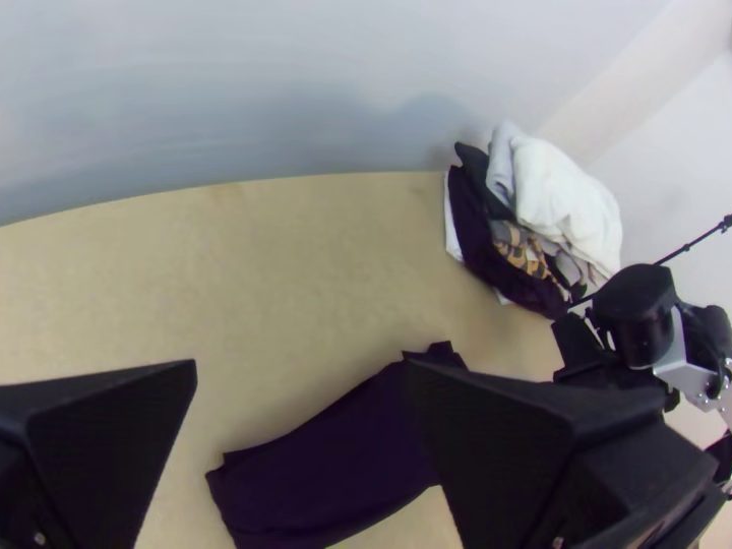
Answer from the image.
[request] Say the depth of point (384, 160). I need it in centimetres. Answer in a sentence.
[reply] The distance between the lens and point (384, 160) is 74.4 cm.
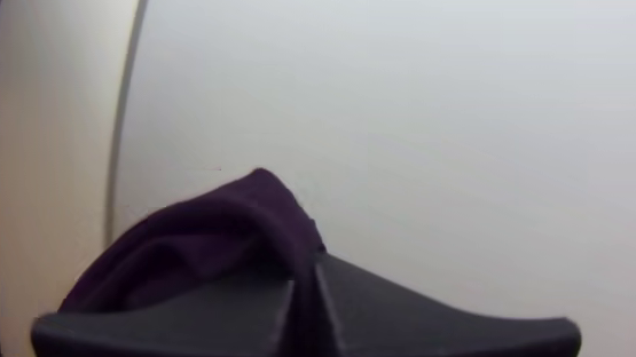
[request] Say the depth of point (568, 5). I need it in centimetres. Answer in a sentence.
[reply] The distance between the lens and point (568, 5) is 50.5 cm.
